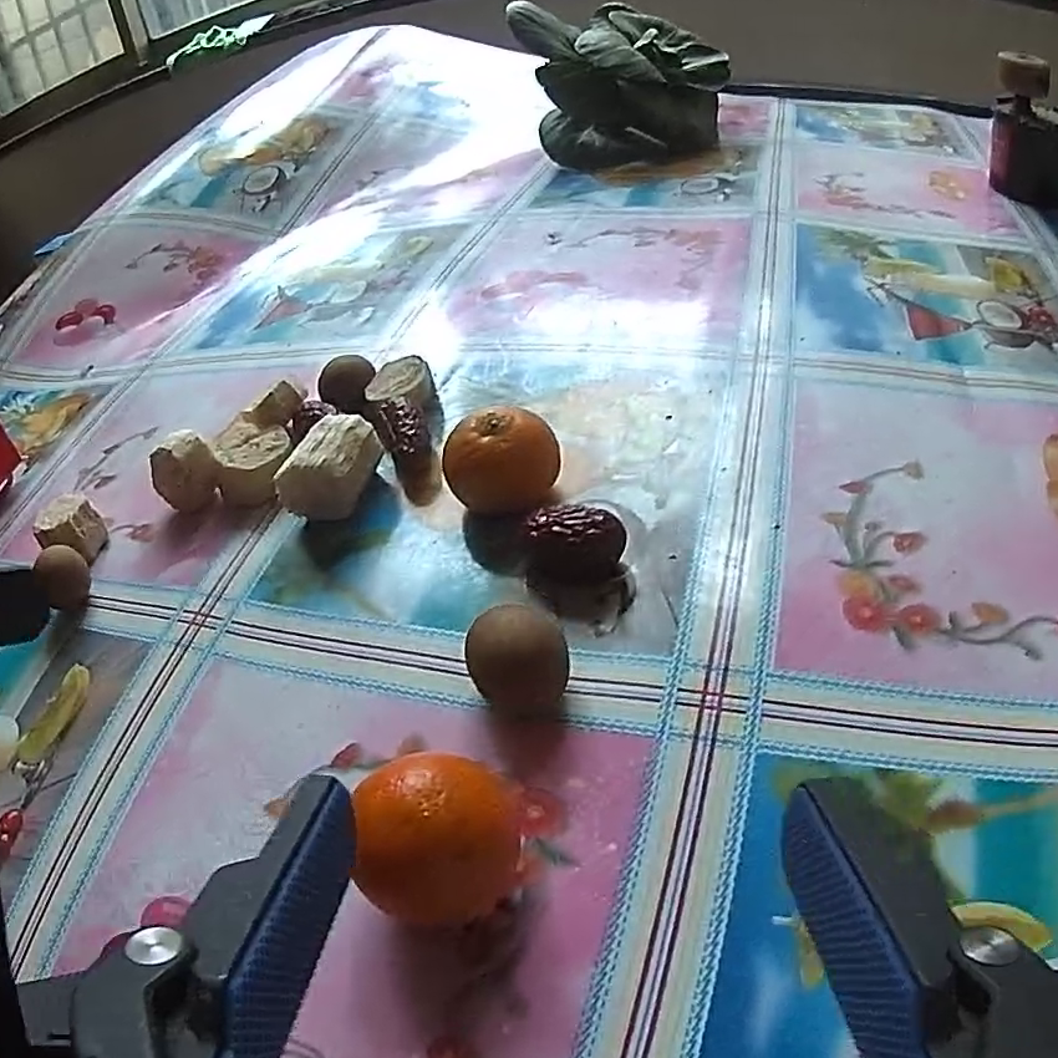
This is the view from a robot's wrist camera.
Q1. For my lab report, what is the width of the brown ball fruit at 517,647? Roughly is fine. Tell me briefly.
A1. Looks like 2 cm.

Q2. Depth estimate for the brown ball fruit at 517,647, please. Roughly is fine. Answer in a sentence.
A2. I'd estimate 17 cm.

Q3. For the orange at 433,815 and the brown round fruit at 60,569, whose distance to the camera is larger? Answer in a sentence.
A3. The brown round fruit lies farther out.

